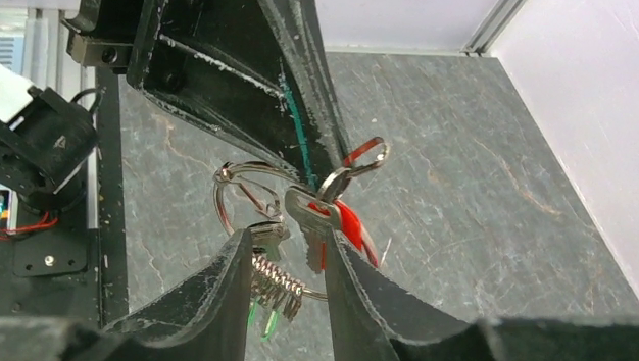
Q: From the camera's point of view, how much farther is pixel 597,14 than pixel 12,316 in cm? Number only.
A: 30.7
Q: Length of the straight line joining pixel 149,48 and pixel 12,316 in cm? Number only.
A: 39.5
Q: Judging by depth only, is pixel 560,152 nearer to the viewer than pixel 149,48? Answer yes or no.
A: No
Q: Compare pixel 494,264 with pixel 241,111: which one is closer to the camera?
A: pixel 241,111
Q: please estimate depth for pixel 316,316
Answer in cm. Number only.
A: 50.7
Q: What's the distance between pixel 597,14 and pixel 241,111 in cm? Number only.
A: 76.1
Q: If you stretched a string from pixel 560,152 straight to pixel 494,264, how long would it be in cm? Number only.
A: 29.0
